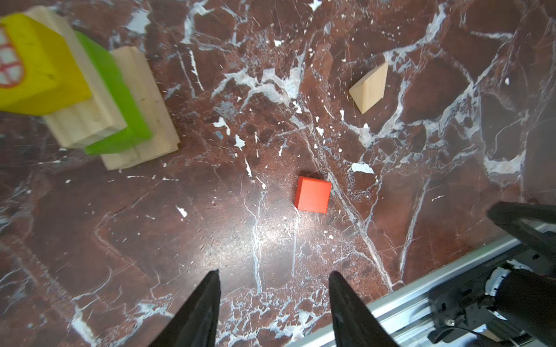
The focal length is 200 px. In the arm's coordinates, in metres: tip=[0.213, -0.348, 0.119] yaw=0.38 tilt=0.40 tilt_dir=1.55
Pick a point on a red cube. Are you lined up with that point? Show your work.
Red cube: pixel (313, 189)
Where the gripper would land: (257, 215)
Gap right in the picture ≈ 0.054 m
Gap up in the picture ≈ 0.026 m
Picture right, in the arm's axes = (cos(yaw), sin(yaw)) = (cos(0.38), sin(0.38)) = (0.929, 0.371)
Picture up, in the arm's axes = (-sin(yaw), cos(yaw)) = (-0.371, 0.929)
Move = gap right * picture right + gap up * picture up = 0.054 * (0.929, 0.371) + 0.026 * (-0.371, 0.929) = (0.041, 0.044) m
New position = tip + move = (0.213, -0.348) + (0.041, 0.044) = (0.254, -0.304) m
Distance to move = sqrt(0.041^2 + 0.044^2) = 0.060 m
Lined up (within 0.02 m)? 0.060 >= 0.02, so no
